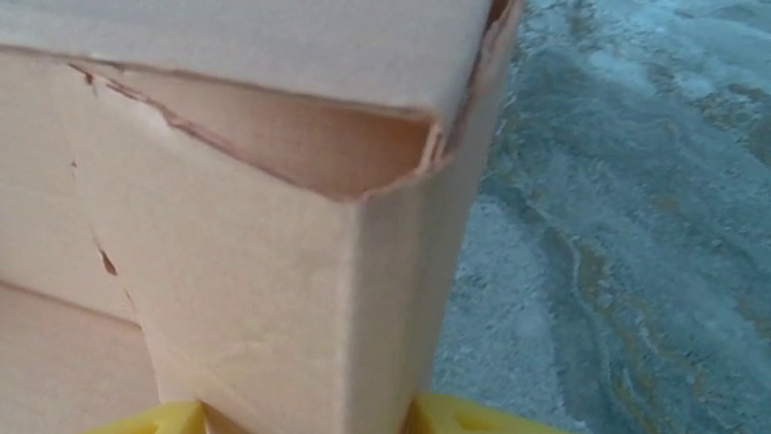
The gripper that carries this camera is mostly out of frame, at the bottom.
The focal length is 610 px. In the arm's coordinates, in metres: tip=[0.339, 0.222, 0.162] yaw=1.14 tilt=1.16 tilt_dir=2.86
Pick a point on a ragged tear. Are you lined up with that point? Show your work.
Ragged tear: at (251, 140)
Where the gripper would land if lowered straight down: (304, 425)
Offset right in the image ≈ 0.011 m, after correcting for the viewing angle (in raw pixels, the point is left of the landing spot)
Offset up in the image ≈ 0.013 m
Image right, in the arm's axes = (cos(yaw), sin(yaw)) = (cos(1.14), sin(1.14)) = (0.418, 0.909)
Image up, in the arm's axes = (-sin(yaw), cos(yaw)) = (-0.909, 0.418)
Move = offset right × image right + offset up × image up = 0.011 × (0.418, 0.909) + 0.013 × (-0.909, 0.418) = (-0.007, 0.015) m
Goal = tip + move = (0.339, 0.222) + (-0.007, 0.015) = (0.332, 0.237) m
Length of the move = √((-0.007)² + 0.015²) = 0.017 m
Lined up (within 0.02 m)? 0.017 < 0.02, so yes
